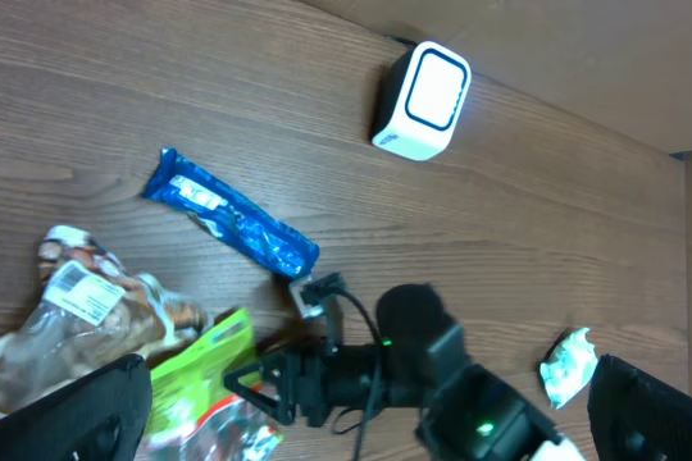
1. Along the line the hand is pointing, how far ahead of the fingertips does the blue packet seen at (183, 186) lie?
305 mm
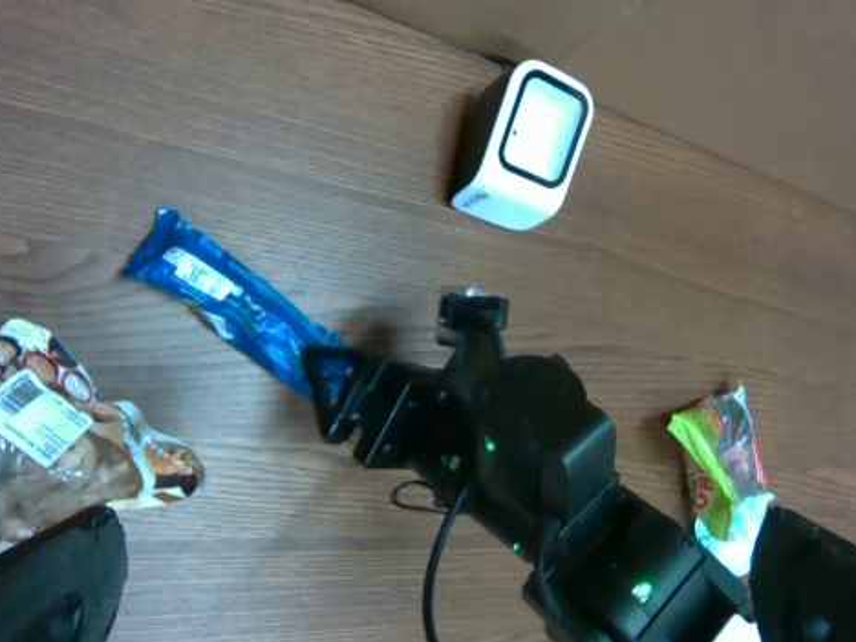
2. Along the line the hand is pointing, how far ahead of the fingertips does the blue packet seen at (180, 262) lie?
306 mm
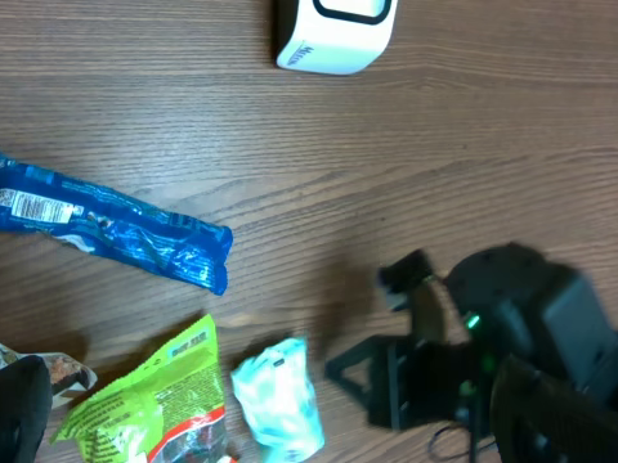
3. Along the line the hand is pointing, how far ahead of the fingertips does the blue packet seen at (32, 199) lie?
195 mm
